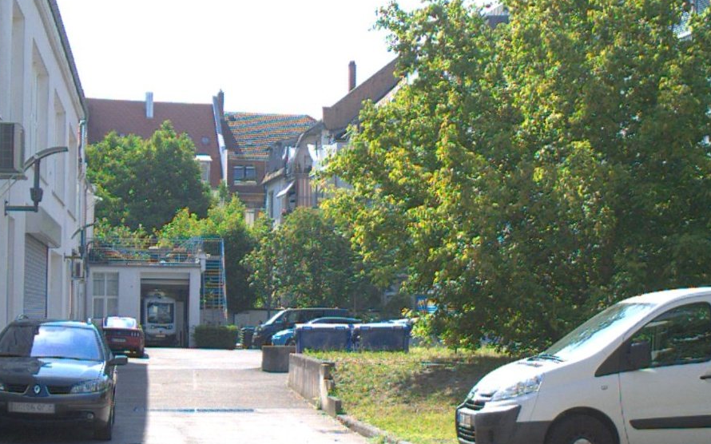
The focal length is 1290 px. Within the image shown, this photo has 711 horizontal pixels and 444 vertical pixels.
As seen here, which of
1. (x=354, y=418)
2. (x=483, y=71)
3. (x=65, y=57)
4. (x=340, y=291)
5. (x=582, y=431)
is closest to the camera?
(x=582, y=431)

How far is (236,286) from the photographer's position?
7461 centimetres

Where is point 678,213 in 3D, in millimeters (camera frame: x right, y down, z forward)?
(5180, -117, 21173)

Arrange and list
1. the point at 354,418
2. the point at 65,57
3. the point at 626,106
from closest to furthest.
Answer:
the point at 354,418
the point at 626,106
the point at 65,57

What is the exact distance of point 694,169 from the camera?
22.9 meters

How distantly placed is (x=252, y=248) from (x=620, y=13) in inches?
2199

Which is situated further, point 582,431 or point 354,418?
point 354,418

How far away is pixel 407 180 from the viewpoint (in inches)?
905

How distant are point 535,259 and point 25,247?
11196mm

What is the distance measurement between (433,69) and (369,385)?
6239 mm

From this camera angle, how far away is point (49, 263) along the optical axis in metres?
34.0

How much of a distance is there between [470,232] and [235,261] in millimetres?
54610

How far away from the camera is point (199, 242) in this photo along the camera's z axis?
74.9m

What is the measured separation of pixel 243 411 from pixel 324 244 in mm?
48542

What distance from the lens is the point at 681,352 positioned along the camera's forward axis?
1425 centimetres

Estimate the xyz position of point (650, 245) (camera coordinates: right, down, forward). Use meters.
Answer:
(4.76, 0.38, 21.28)

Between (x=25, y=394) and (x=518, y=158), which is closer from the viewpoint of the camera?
(x=25, y=394)

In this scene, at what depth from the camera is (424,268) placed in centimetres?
2330

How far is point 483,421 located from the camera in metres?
12.9

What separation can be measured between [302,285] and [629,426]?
60.1 metres

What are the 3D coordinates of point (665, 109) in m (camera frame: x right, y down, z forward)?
(4.77, -1.65, 20.40)

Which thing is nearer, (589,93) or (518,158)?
(589,93)

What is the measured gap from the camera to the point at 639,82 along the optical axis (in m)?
23.8
